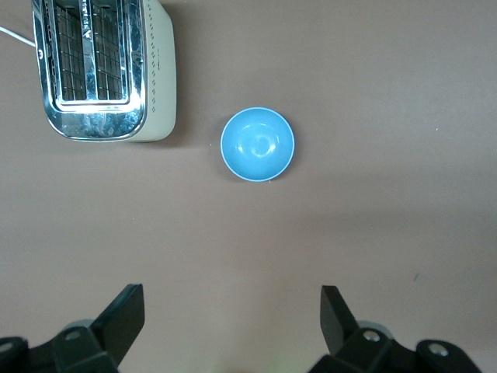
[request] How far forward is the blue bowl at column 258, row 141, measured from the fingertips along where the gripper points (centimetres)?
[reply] 43.2 centimetres more.
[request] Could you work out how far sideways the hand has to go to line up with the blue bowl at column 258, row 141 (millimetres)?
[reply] Best guess: 24 millimetres to the right.
